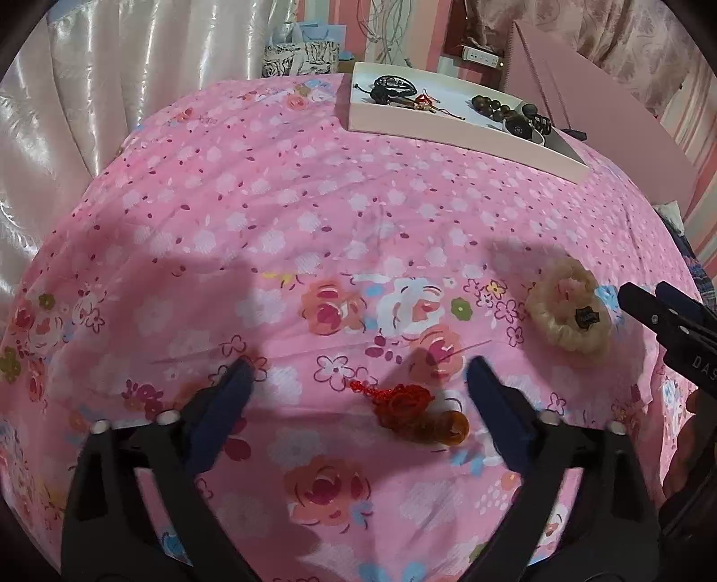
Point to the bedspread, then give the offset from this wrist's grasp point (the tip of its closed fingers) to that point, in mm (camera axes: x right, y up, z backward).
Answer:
[314,201], offset (-31, 95, -59)

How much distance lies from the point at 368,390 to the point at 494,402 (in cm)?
6.1

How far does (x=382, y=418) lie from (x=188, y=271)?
137 mm

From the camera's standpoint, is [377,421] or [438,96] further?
[438,96]

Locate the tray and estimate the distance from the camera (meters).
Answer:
(448,134), 0.255 meters

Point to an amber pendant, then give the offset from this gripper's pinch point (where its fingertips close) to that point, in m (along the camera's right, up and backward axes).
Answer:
(417, 414), offset (0.027, -0.025, 0.014)

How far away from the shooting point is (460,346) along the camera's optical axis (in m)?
0.139

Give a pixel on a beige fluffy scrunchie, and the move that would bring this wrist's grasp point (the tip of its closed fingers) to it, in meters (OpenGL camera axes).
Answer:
[567, 313], offset (0.139, 0.016, -0.015)

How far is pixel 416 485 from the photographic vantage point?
97 mm

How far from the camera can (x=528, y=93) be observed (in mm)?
720

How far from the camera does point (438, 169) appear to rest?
235 mm

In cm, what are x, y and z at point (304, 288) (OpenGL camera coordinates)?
(-2.9, -0.2, -15.0)

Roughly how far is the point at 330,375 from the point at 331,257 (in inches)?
2.76

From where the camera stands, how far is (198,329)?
0.130 metres

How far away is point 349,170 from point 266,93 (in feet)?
0.747

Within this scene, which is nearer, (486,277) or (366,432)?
(366,432)

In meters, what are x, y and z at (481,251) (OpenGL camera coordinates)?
(0.086, 0.024, -0.180)

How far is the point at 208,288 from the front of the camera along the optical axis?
0.144 metres

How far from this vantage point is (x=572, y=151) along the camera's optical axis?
0.280 metres

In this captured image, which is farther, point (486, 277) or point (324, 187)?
point (324, 187)

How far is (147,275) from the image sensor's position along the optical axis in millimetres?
132
